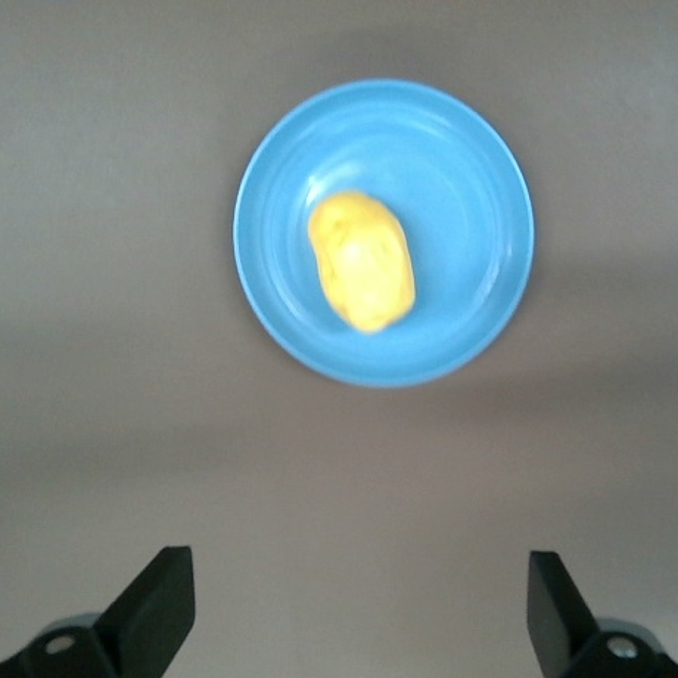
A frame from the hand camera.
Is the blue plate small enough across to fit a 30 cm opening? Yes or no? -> Yes
